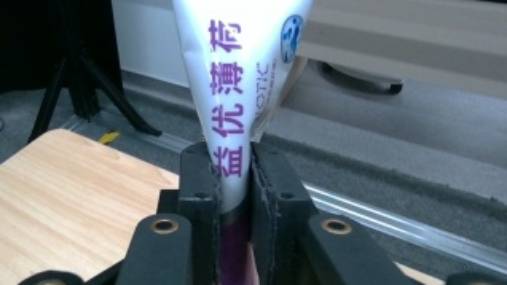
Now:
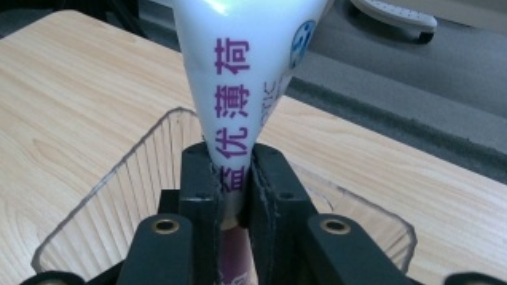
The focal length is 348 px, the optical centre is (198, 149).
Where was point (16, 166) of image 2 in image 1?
out of view
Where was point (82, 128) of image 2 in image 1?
[73, 255]
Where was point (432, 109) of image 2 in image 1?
[410, 157]
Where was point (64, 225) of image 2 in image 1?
out of view
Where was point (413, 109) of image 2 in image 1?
[392, 159]
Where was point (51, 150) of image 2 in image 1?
hidden
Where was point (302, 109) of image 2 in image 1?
hidden
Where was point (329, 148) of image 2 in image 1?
hidden
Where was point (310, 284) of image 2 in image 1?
on the gripper
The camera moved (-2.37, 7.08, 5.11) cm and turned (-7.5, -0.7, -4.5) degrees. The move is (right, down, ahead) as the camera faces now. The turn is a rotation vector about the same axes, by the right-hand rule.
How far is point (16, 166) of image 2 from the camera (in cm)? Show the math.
Same point in image 1: out of view, so can't triangulate
Depth ≈ 28.1 cm
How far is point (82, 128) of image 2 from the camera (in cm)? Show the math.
Same point in image 1: (73, 255)
Lens distortion: small
Without the rotation = (73, 255) rotated by (7.5, 0.7, 4.5) degrees = (75, 197)
Shift in y = 197 - 128 = 69 px
Pixels from centre = 197 - 149 = 48 px
Depth = (focal length · move down - pixels from centre · move ahead) / shift = (348 · 7.08 - 48 · 5.11) / 69 = (2463.84 - 245.28) / 69 = 2218.56 / 69 = 32.2 cm
